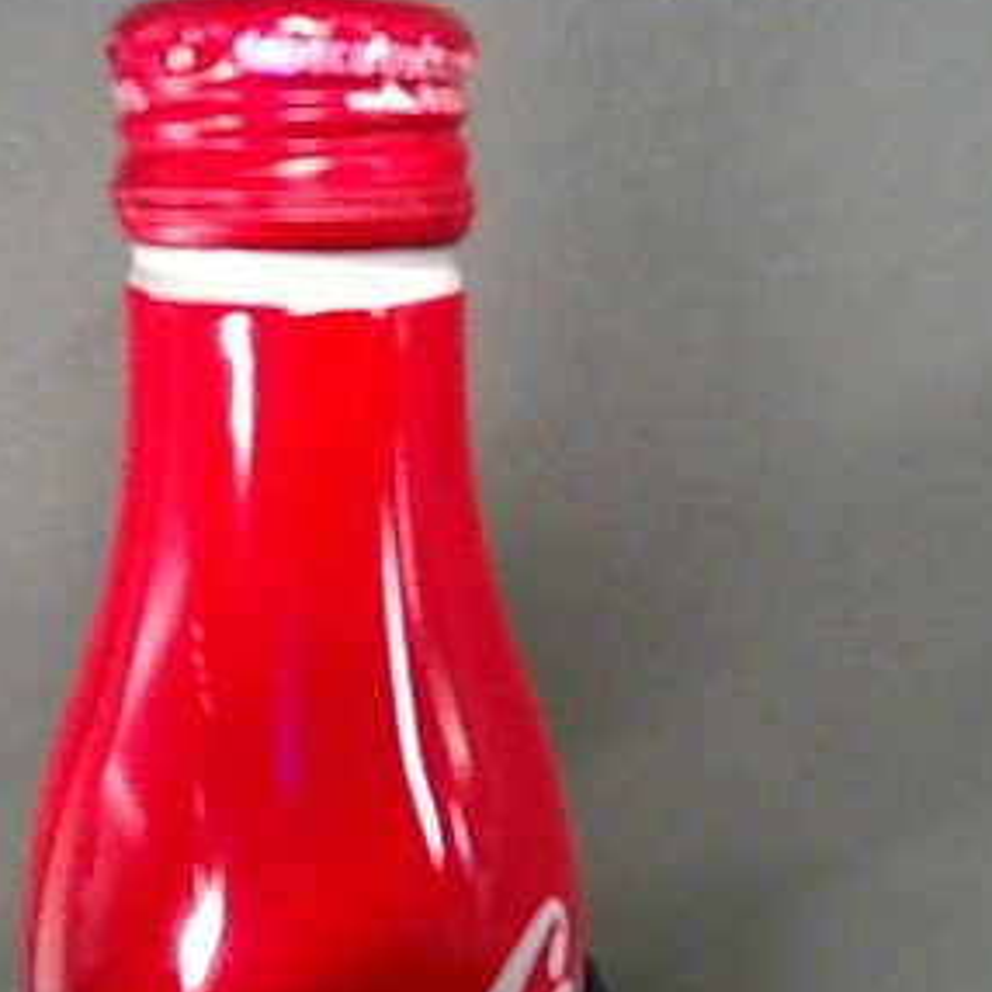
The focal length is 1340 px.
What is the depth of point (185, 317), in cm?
9.7
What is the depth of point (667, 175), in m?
0.162
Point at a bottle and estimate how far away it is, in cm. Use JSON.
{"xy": [306, 889], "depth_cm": 9.9}
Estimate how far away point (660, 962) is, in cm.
19.0
